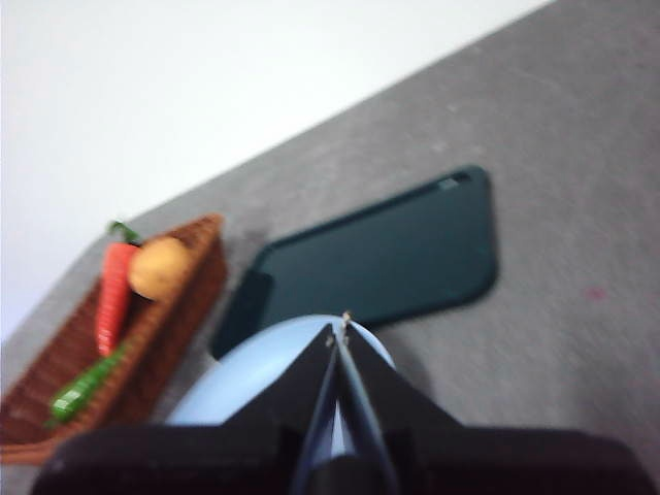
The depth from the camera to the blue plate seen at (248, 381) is 36.5 cm.
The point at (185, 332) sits 46.1 cm from the camera.
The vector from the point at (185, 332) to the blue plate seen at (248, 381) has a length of 12.8 cm.
